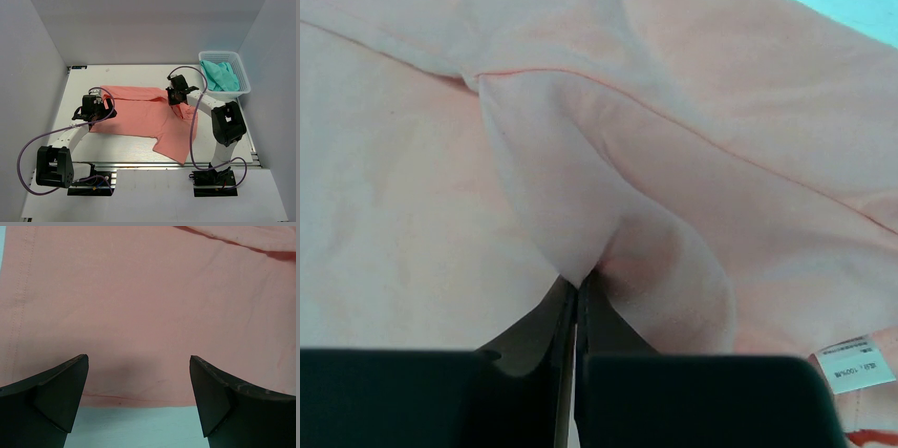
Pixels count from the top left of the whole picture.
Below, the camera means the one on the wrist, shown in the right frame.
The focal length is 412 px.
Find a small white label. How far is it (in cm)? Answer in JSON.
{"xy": [854, 359], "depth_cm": 16.1}
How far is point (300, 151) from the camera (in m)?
0.20
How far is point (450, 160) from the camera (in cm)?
19.5
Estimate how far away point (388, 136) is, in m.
0.20
